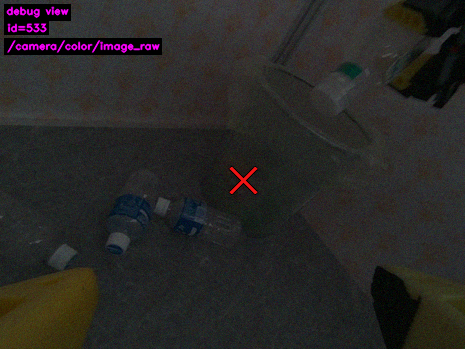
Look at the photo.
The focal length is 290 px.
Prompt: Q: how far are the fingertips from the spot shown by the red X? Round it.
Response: 18 inches.

